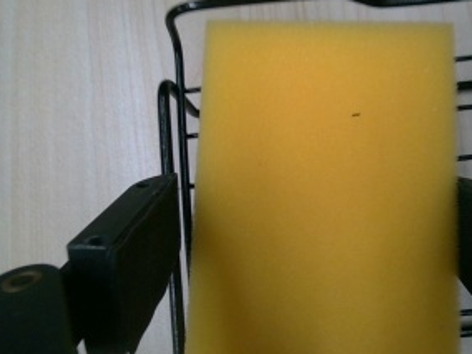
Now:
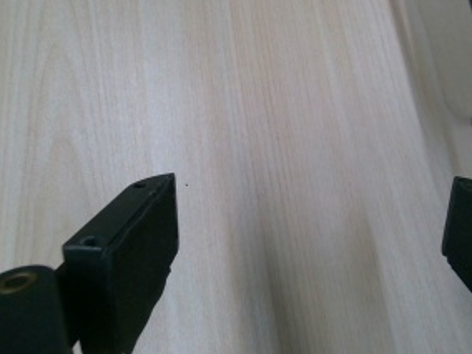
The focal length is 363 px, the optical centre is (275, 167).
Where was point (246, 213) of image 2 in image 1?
out of view
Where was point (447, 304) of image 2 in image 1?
out of view
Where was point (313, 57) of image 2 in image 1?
hidden
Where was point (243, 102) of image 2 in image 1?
hidden
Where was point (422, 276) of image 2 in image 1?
out of view
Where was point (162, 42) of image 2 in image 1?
out of view
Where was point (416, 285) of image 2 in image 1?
out of view
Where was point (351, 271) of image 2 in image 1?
out of view
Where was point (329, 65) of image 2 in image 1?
hidden
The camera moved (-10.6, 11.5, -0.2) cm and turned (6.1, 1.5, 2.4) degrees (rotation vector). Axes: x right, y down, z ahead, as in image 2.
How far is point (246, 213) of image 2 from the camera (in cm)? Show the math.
Same point in image 1: out of view, so can't triangulate
Estimated depth: about 14.2 cm
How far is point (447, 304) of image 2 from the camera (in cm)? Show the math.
Same point in image 1: out of view, so can't triangulate
Estimated depth: about 13.3 cm
